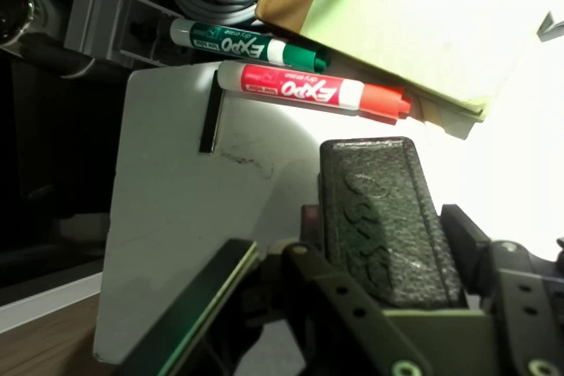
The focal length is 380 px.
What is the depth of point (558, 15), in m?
0.202
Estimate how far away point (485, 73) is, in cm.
18.0
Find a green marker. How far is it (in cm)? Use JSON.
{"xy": [226, 40], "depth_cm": 25.0}
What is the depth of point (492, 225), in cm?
20.1
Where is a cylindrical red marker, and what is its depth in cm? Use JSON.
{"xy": [327, 90], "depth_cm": 22.1}
